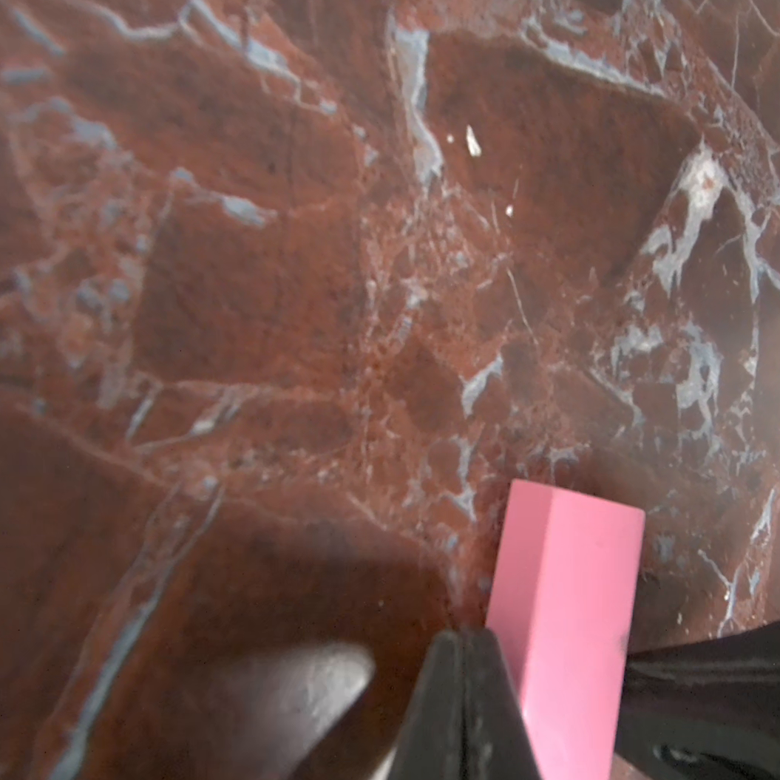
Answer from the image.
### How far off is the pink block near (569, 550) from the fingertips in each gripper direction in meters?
The gripper-frame move from the fingertips to the pink block is 0.021 m to the right, 0.015 m up and 0.011 m forward.

